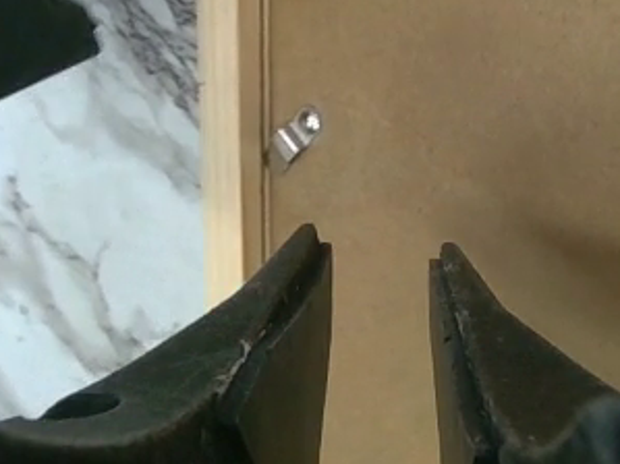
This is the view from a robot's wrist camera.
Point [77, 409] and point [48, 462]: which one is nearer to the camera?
point [48, 462]
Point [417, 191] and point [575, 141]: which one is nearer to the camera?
point [575, 141]
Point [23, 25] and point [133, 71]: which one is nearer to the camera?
point [23, 25]
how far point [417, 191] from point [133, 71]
around 11.2 centimeters
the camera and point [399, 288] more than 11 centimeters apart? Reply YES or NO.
YES
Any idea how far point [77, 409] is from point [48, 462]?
around 3.5 centimeters
